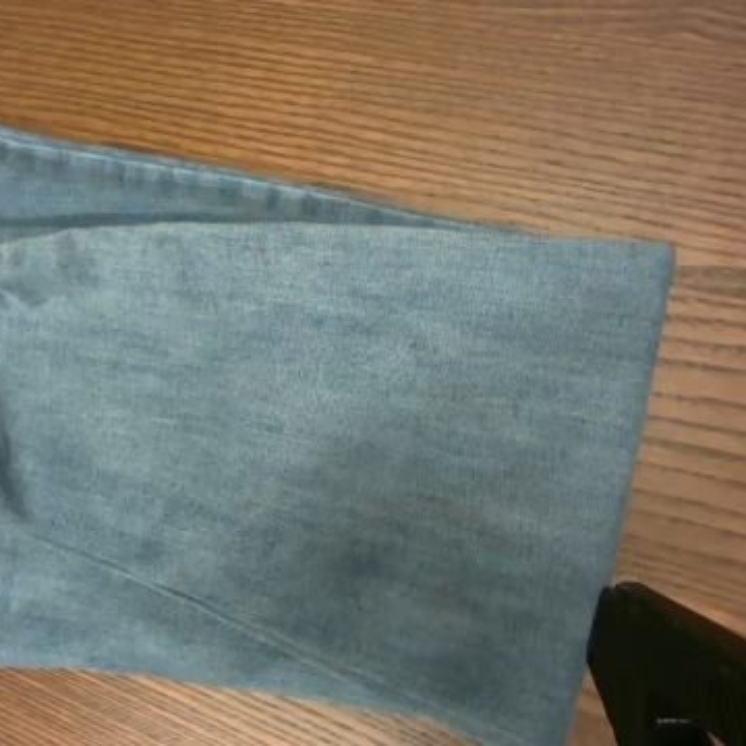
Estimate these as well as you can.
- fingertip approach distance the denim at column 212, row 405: 18.5 cm
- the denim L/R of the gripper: Left
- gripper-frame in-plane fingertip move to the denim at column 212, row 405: Left: 2.9 cm; down: 6.3 cm
